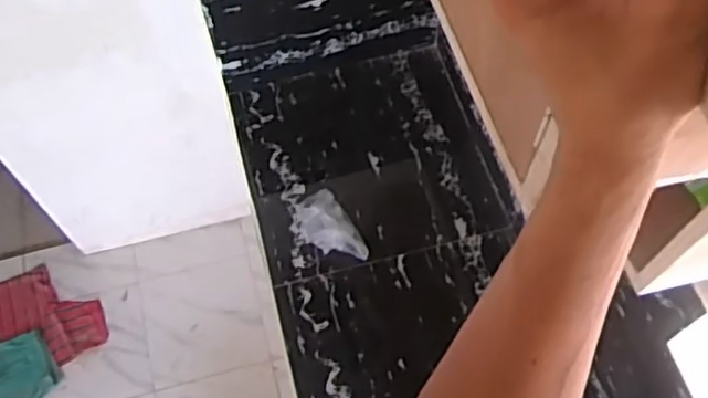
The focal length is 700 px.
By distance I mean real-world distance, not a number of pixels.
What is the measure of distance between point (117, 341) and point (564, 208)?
2.656m

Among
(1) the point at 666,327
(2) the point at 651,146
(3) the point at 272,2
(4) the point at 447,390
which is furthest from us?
(3) the point at 272,2

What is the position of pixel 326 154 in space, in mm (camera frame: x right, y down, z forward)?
(-83, -133, 2084)

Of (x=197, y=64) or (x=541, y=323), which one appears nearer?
(x=541, y=323)

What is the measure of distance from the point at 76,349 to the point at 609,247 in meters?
2.733

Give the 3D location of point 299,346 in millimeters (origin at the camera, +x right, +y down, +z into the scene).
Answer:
(-135, 366, 1728)

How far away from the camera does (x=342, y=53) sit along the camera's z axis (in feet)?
6.987

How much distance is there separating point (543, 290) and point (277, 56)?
71.85 inches

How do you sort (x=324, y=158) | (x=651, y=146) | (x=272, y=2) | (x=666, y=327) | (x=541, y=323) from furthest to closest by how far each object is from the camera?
1. (x=324, y=158)
2. (x=272, y=2)
3. (x=666, y=327)
4. (x=541, y=323)
5. (x=651, y=146)

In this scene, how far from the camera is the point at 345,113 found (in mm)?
2142

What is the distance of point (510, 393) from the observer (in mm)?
357

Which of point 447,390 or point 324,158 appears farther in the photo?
point 324,158

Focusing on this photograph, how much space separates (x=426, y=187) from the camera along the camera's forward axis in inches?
78.35

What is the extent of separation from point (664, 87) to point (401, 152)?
5.862ft

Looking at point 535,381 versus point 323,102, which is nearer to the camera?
point 535,381

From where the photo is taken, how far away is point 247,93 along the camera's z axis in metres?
2.144

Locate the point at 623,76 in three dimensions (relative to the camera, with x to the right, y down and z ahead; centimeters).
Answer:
(9.9, -4.5, 26.5)

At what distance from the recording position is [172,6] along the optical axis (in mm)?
2014

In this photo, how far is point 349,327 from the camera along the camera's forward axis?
1763mm

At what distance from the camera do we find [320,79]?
2190mm

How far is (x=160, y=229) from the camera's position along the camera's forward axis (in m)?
2.810

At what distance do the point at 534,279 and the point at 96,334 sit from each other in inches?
106.00

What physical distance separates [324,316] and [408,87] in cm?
75.3
